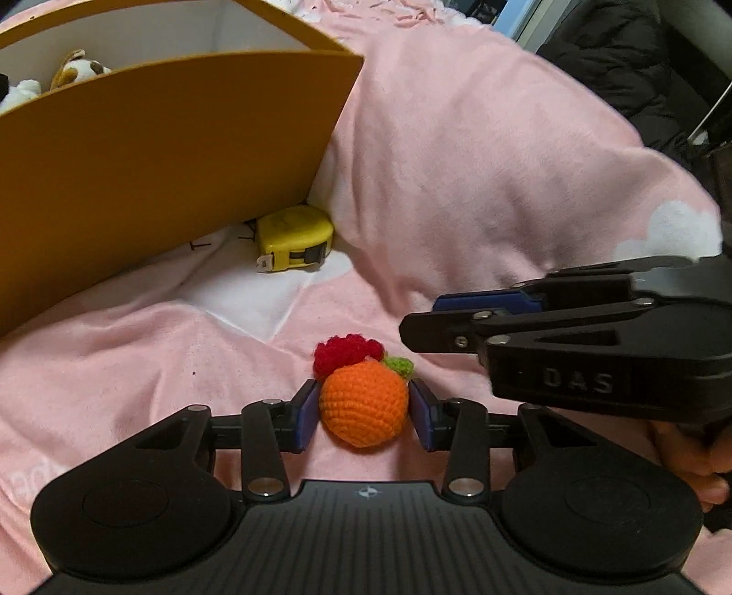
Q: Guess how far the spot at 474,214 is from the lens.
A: 15.9 cm
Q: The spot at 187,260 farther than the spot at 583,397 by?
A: 11.1 cm
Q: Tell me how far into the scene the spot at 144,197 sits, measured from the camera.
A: 13.1 cm
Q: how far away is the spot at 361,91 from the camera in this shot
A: 18.7 cm
